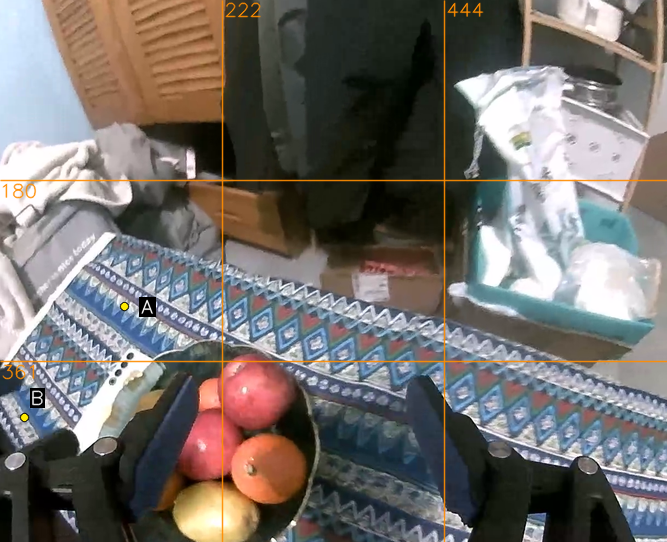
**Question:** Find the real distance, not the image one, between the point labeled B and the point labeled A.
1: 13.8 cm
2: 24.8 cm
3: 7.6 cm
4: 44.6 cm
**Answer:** 2: 24.8 cm

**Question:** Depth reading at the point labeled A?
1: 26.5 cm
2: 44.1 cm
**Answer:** 2: 44.1 cm

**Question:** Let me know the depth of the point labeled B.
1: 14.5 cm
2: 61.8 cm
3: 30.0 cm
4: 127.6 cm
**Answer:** 3: 30.0 cm

